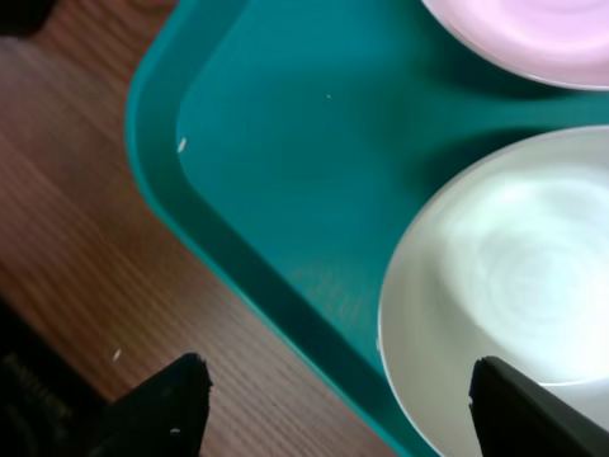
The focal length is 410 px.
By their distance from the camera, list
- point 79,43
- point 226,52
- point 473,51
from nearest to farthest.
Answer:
1. point 473,51
2. point 226,52
3. point 79,43

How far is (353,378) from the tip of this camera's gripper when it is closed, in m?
0.08

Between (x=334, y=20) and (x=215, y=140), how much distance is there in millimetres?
69

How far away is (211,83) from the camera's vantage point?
0.17 meters

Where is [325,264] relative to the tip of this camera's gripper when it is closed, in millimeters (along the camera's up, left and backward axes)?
(19, -1, -82)

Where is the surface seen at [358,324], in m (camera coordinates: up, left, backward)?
(-0.041, -0.024, -0.177)

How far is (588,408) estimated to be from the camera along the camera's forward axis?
15.1 centimetres

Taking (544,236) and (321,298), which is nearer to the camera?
(544,236)

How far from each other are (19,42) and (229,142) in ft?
0.38

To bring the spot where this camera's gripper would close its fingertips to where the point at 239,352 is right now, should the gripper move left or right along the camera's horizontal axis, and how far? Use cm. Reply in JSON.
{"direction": "left", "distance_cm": 3.9}

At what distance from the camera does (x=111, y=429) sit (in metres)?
0.06

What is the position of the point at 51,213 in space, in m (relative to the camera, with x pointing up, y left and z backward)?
(0.007, 0.128, -0.220)

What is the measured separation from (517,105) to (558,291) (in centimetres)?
7.2

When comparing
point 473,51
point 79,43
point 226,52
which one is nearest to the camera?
point 473,51

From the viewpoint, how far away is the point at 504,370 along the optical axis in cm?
7.9

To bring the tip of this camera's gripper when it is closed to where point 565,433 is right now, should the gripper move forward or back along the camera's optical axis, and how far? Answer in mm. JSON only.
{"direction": "back", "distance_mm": 38}

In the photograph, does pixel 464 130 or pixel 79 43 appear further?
pixel 79 43

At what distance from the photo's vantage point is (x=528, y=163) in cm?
13.9

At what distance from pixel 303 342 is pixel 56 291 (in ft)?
0.47

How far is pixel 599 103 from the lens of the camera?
0.13 meters

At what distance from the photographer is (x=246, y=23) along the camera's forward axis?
0.17 metres

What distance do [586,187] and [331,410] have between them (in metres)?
0.14

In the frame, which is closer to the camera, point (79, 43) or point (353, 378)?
point (353, 378)

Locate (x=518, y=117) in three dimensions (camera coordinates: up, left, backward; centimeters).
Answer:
(4.0, -7.7, -14.2)

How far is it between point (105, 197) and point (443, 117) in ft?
0.53

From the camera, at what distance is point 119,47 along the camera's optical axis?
0.19 m

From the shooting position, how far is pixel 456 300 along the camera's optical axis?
0.16m
